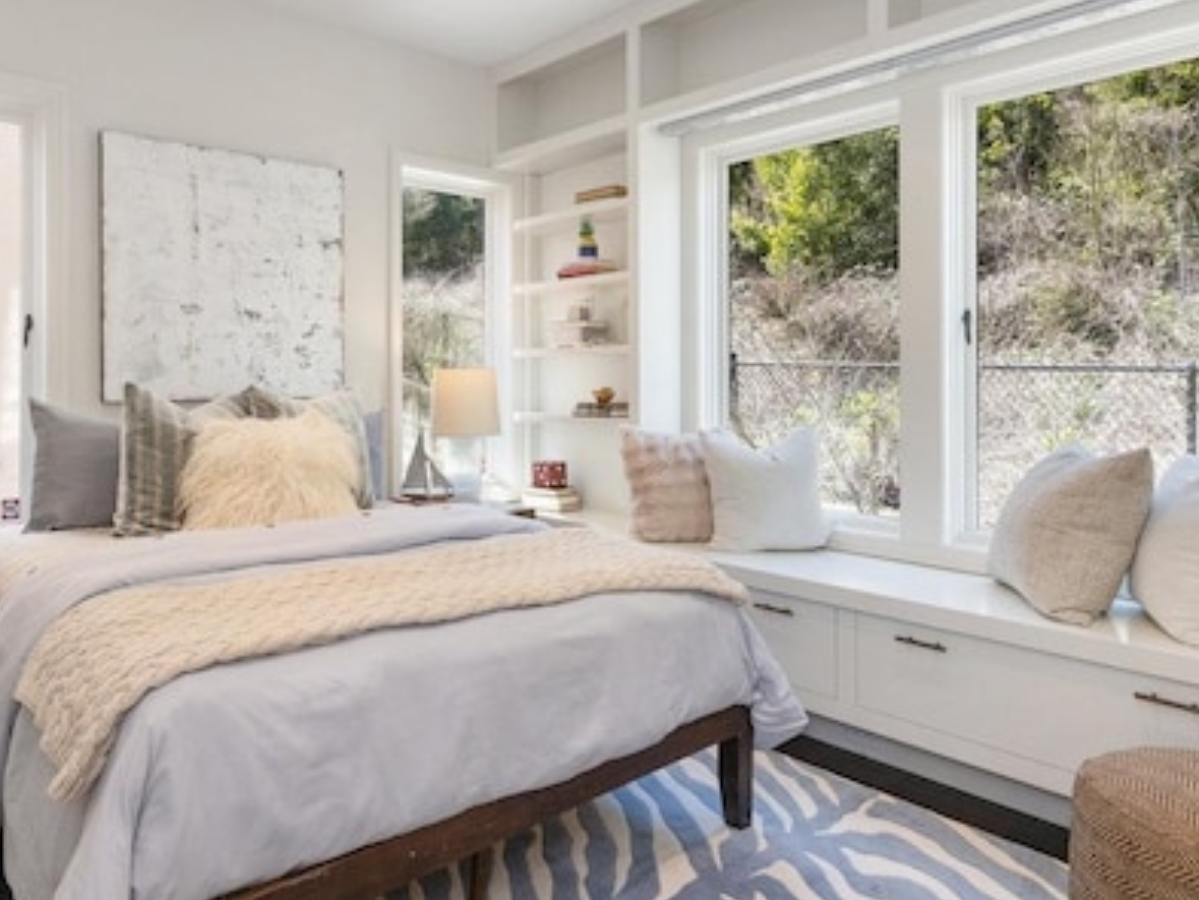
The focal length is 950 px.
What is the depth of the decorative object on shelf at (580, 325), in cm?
440.6
